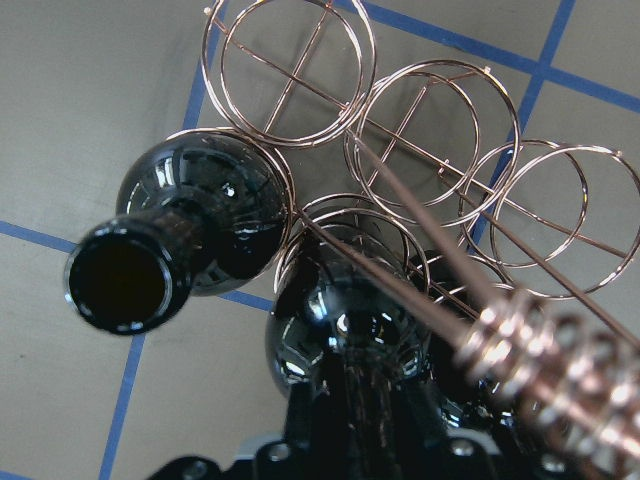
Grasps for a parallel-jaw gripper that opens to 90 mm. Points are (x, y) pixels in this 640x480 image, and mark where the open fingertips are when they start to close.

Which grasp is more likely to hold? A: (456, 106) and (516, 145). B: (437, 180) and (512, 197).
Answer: B

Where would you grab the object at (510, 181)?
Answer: [[444, 173], [511, 201]]

